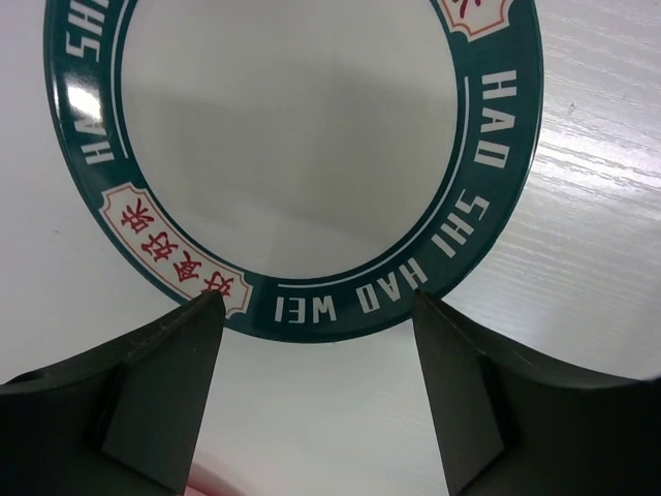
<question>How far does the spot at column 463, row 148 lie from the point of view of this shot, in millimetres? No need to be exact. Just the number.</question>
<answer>140</answer>
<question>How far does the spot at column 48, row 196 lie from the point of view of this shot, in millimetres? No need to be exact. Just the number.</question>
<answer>192</answer>
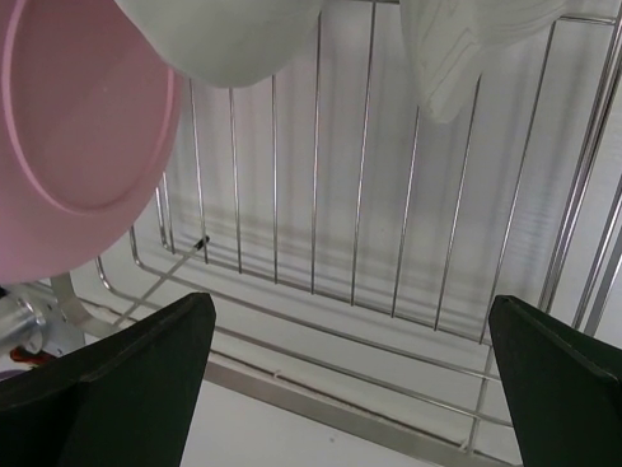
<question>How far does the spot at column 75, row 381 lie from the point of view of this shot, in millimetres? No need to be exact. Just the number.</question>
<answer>86</answer>
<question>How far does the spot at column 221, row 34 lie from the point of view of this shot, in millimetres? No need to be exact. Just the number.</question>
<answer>172</answer>
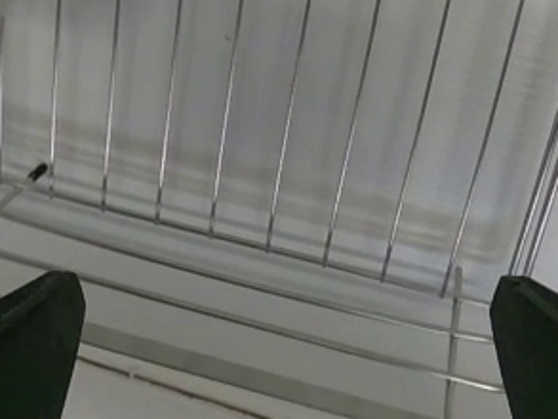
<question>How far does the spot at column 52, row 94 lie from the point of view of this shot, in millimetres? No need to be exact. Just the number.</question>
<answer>396</answer>
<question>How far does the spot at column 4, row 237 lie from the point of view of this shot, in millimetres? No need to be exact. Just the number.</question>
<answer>439</answer>
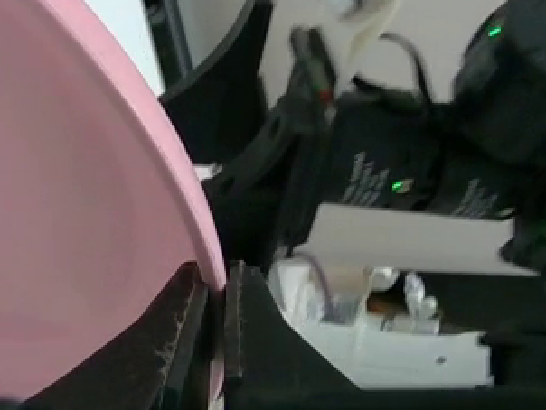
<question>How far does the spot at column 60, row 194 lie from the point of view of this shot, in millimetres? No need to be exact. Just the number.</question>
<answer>155</answer>
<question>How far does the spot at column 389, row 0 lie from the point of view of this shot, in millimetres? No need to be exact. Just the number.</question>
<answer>286</answer>
